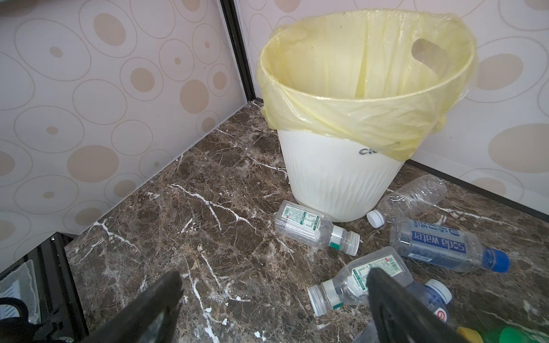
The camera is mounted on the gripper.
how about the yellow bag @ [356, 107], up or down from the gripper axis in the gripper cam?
Up from the camera's view.
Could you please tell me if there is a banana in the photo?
No, there isn't.
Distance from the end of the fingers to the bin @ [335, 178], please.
Roughly 22.6 centimeters.
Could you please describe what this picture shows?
A white bin with a yellow liner stands on a dark marble-patterned surface, with several bottles lying around it and circle-patterned walls behind.
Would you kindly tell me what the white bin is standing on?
A dark marble-patterned surface
